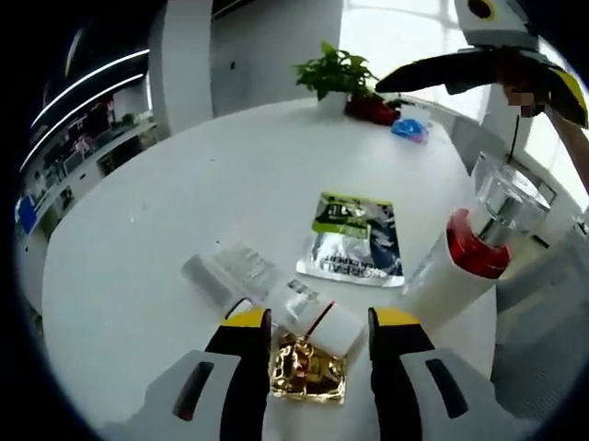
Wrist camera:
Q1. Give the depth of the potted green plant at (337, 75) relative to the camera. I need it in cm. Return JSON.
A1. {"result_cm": 61.1}

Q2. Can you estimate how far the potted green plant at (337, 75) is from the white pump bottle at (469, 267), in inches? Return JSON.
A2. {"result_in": 32.7}

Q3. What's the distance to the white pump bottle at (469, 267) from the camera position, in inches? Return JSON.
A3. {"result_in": 2.7}

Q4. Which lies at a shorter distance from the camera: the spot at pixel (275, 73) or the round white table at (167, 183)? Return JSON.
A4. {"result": "round white table at (167, 183)"}

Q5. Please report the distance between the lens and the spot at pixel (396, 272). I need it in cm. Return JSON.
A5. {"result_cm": 20.5}

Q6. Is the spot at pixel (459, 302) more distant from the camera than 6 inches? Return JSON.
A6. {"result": false}

